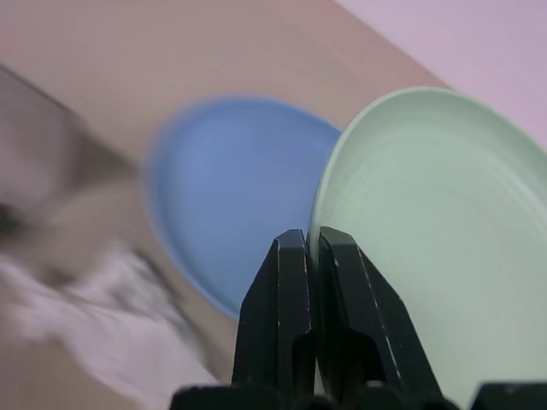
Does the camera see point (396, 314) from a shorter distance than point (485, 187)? Yes.
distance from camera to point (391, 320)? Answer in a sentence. The depth of point (391, 320) is 0.065 metres.
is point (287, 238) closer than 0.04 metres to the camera No.
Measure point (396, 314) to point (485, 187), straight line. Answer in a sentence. Between point (396, 314) and point (485, 187), the distance is 0.133 metres.
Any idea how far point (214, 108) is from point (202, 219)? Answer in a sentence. As the crow flies, point (214, 108) to point (202, 219) is 0.089 metres.
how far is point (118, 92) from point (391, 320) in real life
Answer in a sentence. The direct distance between point (391, 320) and point (118, 92) works out to 0.240 metres.
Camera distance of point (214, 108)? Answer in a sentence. Point (214, 108) has a depth from the camera of 0.248 metres.
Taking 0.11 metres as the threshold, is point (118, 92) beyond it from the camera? Yes.
